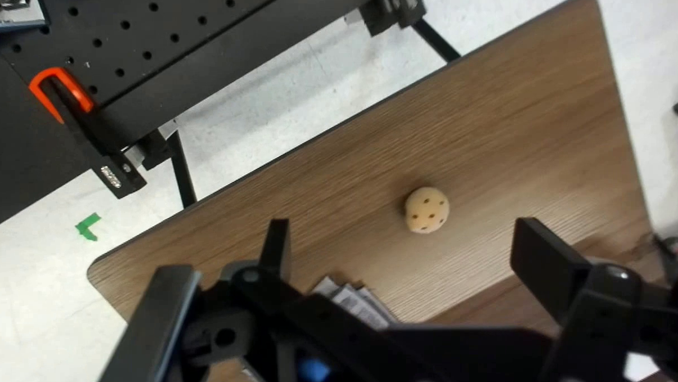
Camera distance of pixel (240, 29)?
0.317 m.
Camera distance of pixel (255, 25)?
0.319 m.
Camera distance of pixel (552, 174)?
0.503 m.
